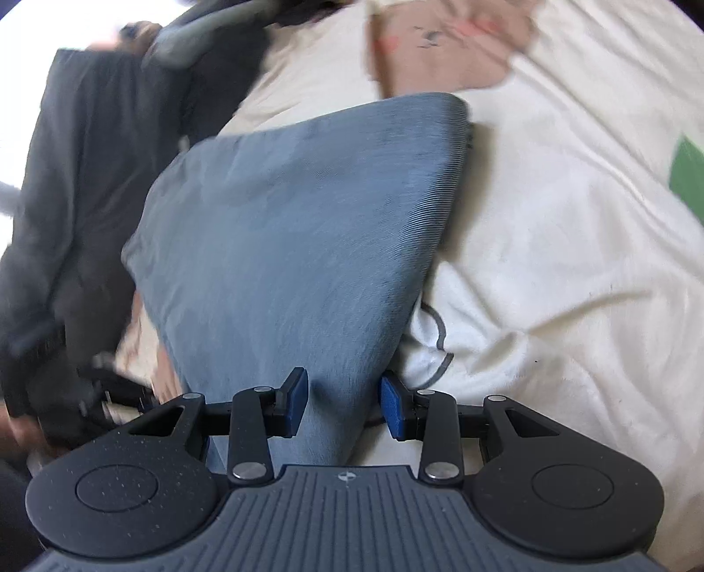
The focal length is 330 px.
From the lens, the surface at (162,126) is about 548 mm away.
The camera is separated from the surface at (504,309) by 141 mm.
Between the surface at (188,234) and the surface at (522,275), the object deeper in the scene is the surface at (188,234).
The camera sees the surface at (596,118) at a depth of 127 mm.
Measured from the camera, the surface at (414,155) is 153 mm away.
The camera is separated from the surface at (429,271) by 168 mm.
